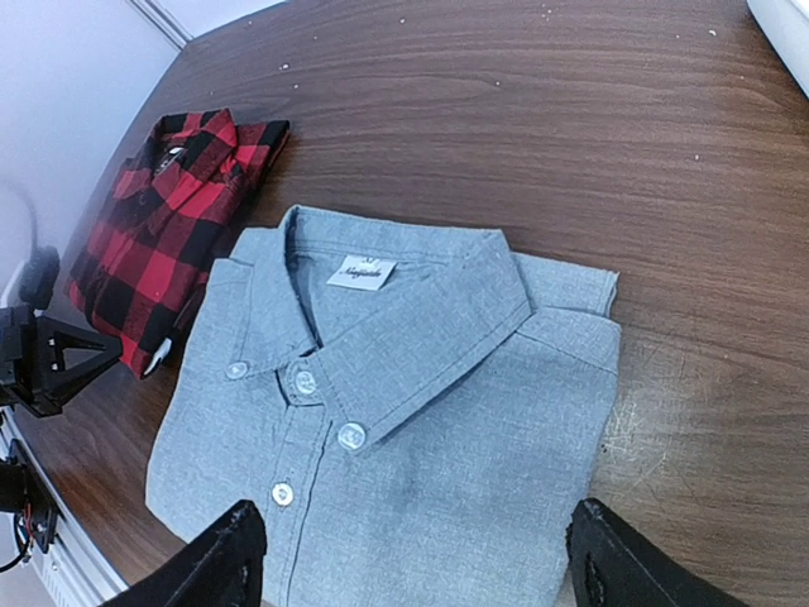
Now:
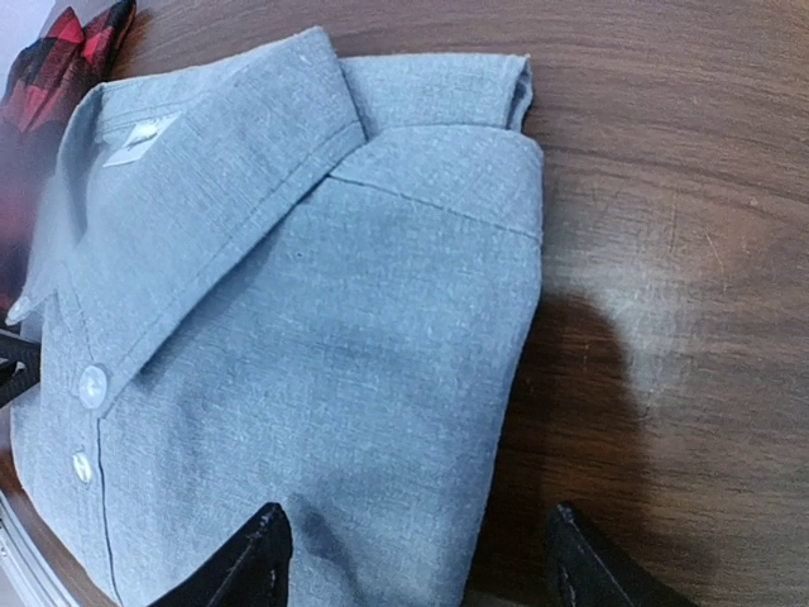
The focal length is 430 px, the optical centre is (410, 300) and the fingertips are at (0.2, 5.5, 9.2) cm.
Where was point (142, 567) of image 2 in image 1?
[339, 563]
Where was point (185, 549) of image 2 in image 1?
[390, 544]
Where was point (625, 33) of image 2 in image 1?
[669, 255]
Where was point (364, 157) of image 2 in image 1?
[534, 324]
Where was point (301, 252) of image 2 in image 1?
[496, 371]
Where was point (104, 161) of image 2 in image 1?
[321, 276]
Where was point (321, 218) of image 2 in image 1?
[513, 355]
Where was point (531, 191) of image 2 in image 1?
[616, 351]
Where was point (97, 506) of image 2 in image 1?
[294, 523]
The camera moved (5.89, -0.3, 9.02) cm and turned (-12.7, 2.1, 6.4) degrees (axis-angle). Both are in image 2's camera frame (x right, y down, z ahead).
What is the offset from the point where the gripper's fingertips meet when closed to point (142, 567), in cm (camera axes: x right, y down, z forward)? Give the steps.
Same point in image 1: (339, 563)
Lens distortion: too large to triangulate
Depth by eye ≈ 10.2 cm
Right of the camera ≈ -8.8 cm
Down from the camera ≈ 8.7 cm
Offset = (right, down, depth) - fingertips = (-8.8, 8.7, 10.2) - (0.2, 5.5, 9.2) = (-9.0, 3.2, 1.0) cm
Between the fingers? no
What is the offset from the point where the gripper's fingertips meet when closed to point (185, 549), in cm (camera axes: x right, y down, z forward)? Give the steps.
Same point in image 1: (390, 544)
Lens distortion: too large to triangulate
Depth by eye ≈ 9.8 cm
Right of the camera ≈ -6.5 cm
Down from the camera ≈ 7.2 cm
Offset = (right, down, depth) - fingertips = (-6.5, 7.2, 9.8) - (0.2, 5.5, 9.2) = (-6.7, 1.7, 0.6) cm
Between the fingers? no
